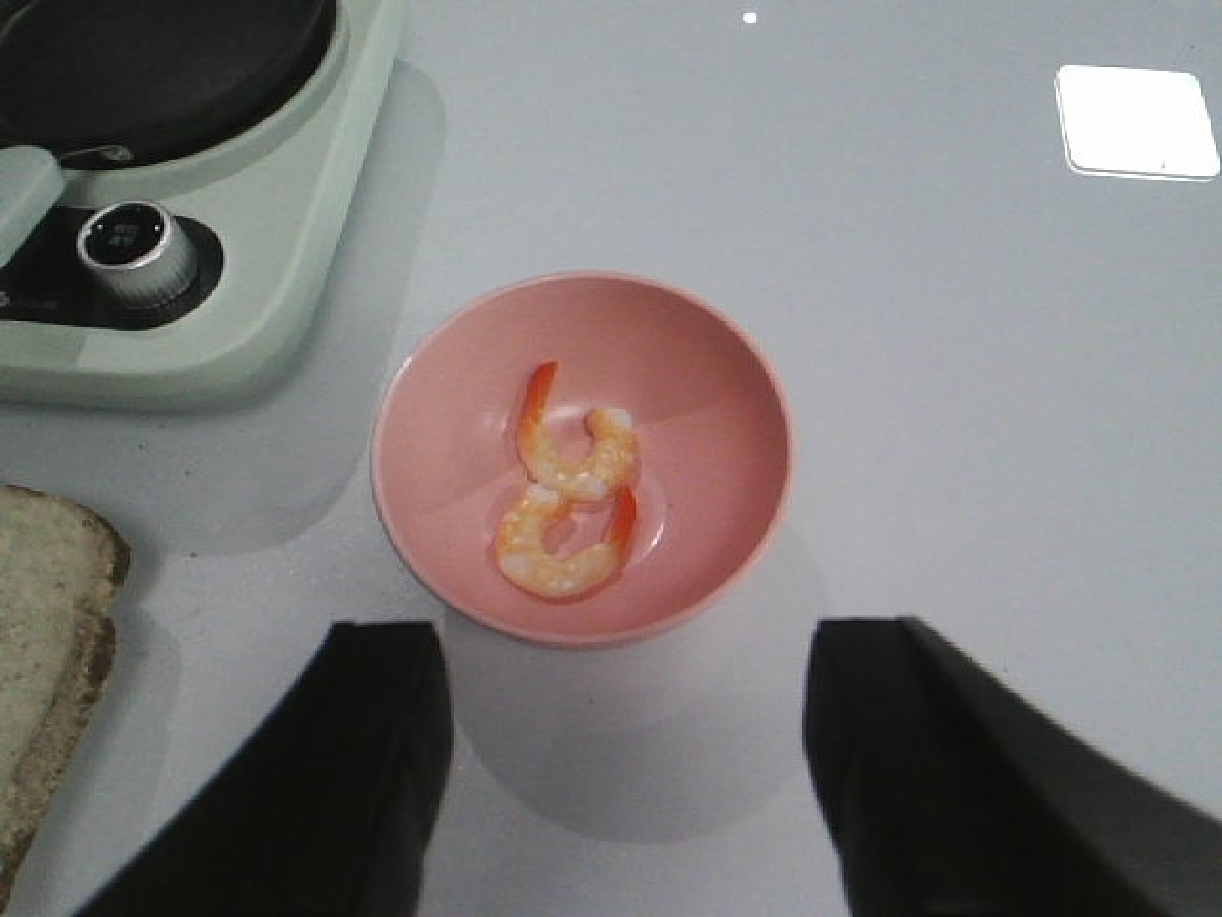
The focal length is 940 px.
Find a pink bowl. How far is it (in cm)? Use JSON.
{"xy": [638, 344], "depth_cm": 34.7}
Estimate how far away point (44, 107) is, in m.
0.373
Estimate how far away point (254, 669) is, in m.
0.328
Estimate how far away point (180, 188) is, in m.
0.359
